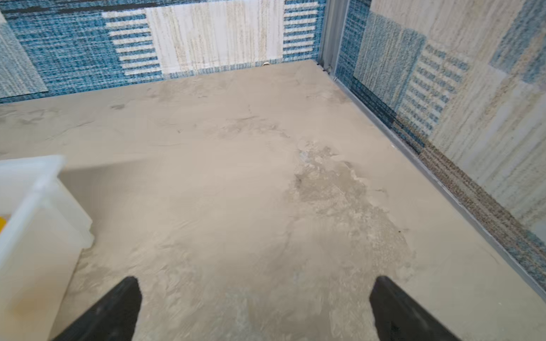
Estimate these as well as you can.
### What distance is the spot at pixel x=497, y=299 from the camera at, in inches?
8 inches

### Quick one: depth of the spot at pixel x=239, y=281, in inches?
8 inches

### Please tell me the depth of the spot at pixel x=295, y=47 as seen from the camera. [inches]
19 inches

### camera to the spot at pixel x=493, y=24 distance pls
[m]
0.25 metres

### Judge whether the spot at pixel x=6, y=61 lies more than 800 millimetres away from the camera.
no

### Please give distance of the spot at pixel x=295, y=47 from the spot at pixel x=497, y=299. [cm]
46 centimetres

